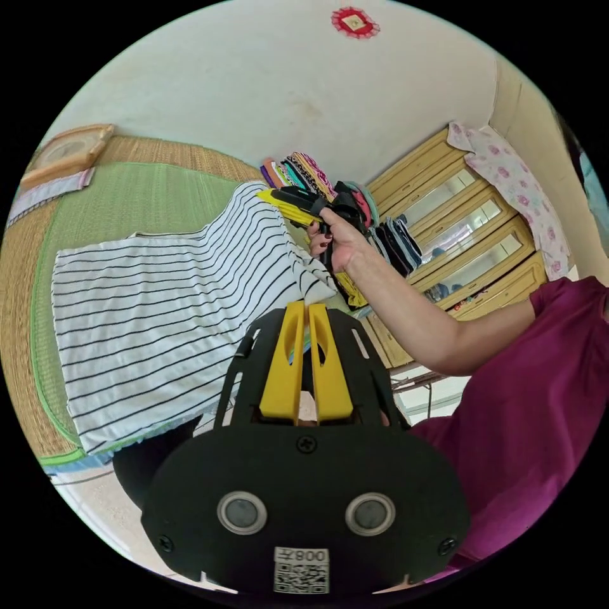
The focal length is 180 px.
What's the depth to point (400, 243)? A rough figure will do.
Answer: 1.67 metres
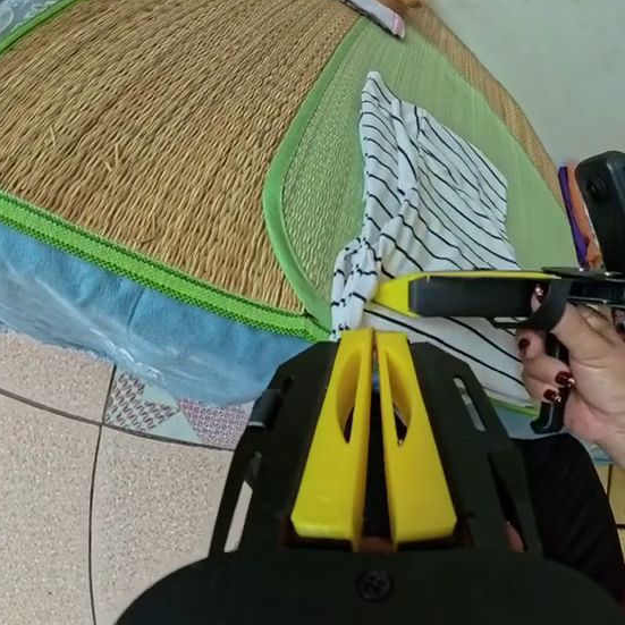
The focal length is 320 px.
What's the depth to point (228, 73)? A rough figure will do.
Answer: 0.36 metres
